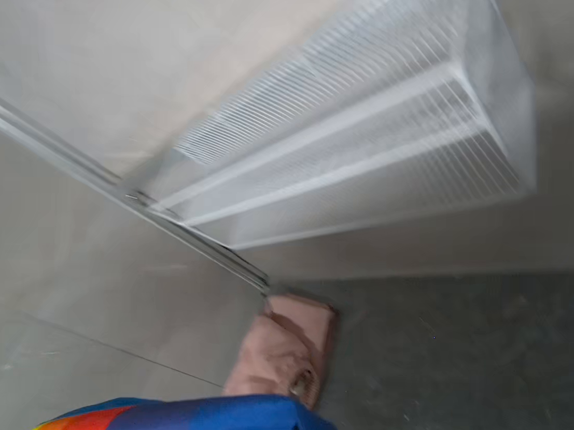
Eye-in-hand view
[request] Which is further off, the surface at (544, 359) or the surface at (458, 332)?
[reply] The farther one is the surface at (458, 332).
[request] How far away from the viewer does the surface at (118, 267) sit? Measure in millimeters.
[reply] 790 mm.
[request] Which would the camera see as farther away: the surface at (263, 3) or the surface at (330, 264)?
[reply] The surface at (330, 264) lies farther out.
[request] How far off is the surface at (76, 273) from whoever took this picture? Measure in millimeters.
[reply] Around 741 mm.
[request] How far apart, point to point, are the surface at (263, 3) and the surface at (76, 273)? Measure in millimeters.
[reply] They're about 641 mm apart.
